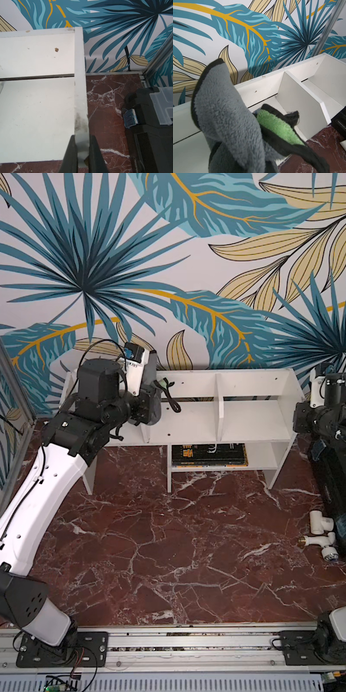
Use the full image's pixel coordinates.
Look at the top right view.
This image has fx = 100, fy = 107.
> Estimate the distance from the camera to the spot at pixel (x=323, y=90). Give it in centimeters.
Estimated at 39.2 cm.
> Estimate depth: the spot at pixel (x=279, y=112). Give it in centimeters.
8.2 cm.
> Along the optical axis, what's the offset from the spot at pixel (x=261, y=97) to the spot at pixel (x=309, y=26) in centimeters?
The spot at pixel (x=309, y=26) is 28.7 cm farther back.
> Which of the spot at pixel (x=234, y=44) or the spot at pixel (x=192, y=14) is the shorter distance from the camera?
That would be the spot at pixel (x=192, y=14).
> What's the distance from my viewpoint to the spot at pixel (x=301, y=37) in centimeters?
58.0 cm from the camera.
